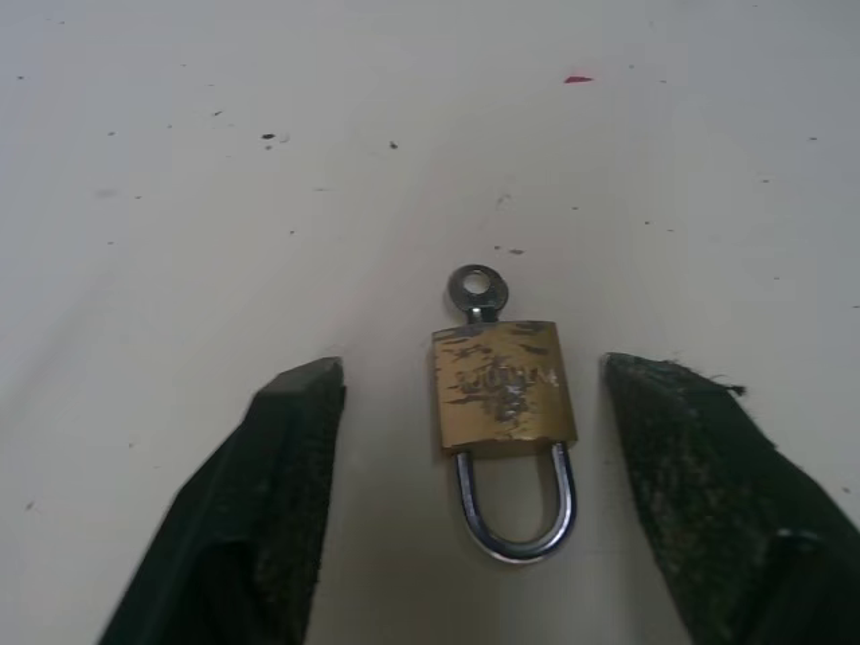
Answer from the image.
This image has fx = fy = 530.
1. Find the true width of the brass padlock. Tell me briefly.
About 22 millimetres, judging by the image.
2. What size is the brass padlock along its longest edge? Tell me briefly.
56 millimetres end to end.
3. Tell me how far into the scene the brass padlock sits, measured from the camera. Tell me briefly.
It's 91 millimetres away.
